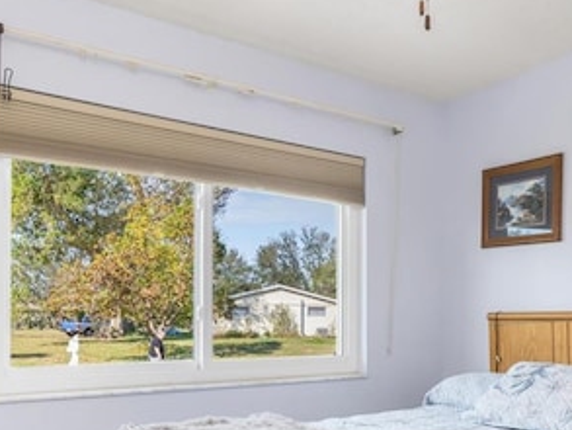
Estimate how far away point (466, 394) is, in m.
3.307
